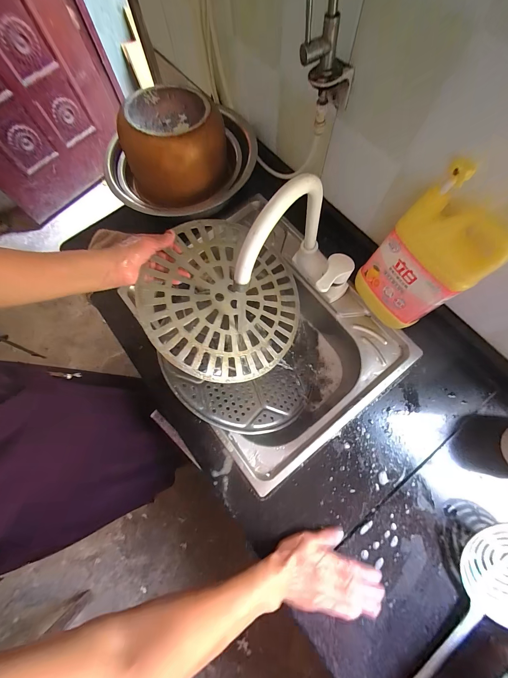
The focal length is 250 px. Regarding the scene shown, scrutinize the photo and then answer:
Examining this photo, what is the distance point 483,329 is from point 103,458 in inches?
32.17

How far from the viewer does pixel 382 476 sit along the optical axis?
44.8cm

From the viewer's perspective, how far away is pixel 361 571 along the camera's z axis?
398 millimetres

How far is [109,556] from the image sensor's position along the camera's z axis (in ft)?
3.365

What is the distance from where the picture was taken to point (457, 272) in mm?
370

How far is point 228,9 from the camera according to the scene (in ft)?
1.161

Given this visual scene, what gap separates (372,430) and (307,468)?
0.140 m

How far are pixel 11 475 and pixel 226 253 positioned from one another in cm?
60.2

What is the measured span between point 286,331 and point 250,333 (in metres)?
0.080

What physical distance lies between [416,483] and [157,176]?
76.7 cm

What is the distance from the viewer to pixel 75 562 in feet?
3.341

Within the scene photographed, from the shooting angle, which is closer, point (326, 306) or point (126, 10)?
point (326, 306)

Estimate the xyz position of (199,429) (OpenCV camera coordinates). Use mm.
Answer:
(-104, 175, 487)

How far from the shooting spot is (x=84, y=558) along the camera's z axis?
103.2 cm

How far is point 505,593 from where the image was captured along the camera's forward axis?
38.8cm

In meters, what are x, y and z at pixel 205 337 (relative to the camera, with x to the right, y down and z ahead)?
(-0.085, -0.003, 0.439)

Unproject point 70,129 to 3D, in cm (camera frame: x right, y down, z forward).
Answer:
(-84.3, -95.9, 116.4)

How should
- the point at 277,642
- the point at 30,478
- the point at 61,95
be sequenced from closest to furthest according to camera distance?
the point at 30,478 → the point at 277,642 → the point at 61,95

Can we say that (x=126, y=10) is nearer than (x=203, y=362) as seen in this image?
No

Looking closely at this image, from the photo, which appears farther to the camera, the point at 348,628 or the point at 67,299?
the point at 67,299

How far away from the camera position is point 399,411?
479 mm

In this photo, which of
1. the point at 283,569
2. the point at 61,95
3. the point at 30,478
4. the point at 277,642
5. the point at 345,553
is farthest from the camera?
the point at 61,95

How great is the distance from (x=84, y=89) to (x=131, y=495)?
5.298ft
